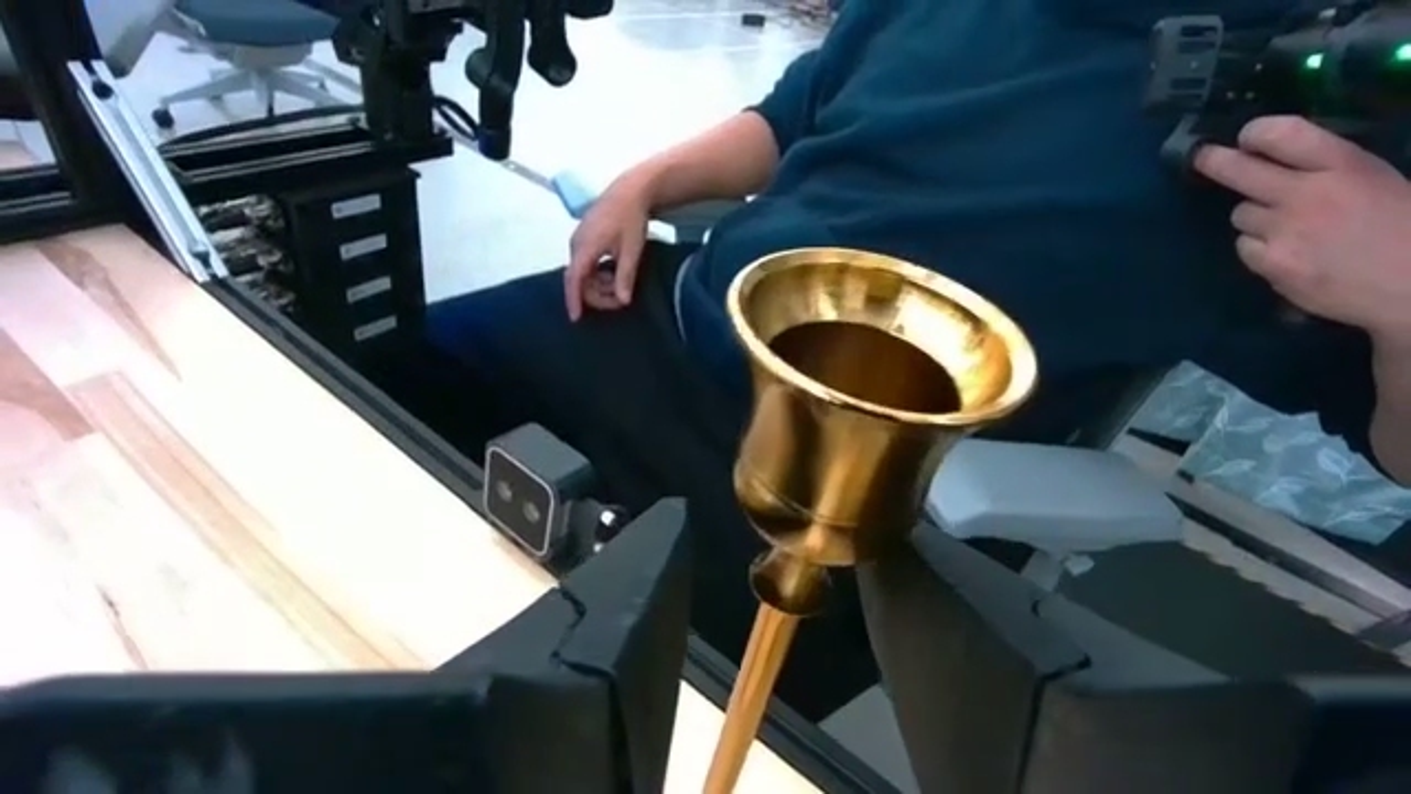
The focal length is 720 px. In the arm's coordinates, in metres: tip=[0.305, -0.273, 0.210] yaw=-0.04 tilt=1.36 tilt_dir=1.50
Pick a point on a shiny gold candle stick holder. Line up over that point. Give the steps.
Shiny gold candle stick holder: at (849, 431)
Going straight down, the gripper lands at: (777, 528)
Gap right in the image ~ 0.000 m
Gap up in the image ~ -0.023 m, ignoring height (the point only appears above the landing spot because of the viewpoint)
Image right, in the arm's axes = (cos(yaw), sin(yaw)) = (cos(-0.04), sin(-0.04)) = (0.999, -0.040)
Image up, in the arm's axes = (-sin(yaw), cos(yaw)) = (0.040, 0.999)
Move = gap right * image right + gap up * image up = 0.000 * (0.999, -0.040) + (-0.023) * (0.040, 0.999) = (-0.001, -0.023) m
Target = tip + move = (0.305, -0.273) + (-0.001, -0.023) = (0.304, -0.296) m
Length of the move = sqrt((-0.001)**2 + (-0.023)**2) = 0.023 m
Lined up already (within 0.02 m)? 0.023 >= 0.02, so no
